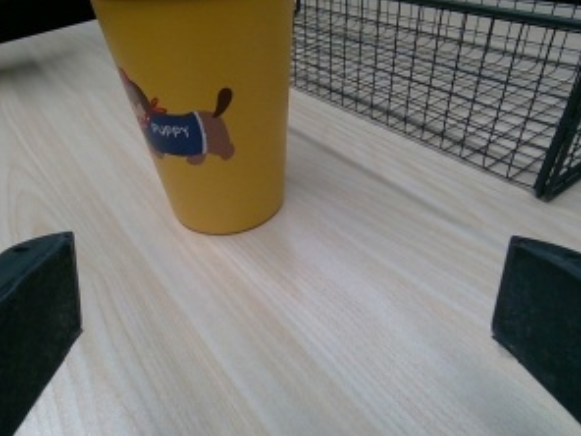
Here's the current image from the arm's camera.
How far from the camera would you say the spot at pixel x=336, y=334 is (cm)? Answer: 15.8
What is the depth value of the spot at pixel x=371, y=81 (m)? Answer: 0.333
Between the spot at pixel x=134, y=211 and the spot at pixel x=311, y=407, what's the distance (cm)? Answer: 13.9
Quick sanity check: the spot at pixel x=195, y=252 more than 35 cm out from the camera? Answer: no
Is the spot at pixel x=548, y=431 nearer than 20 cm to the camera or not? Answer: yes
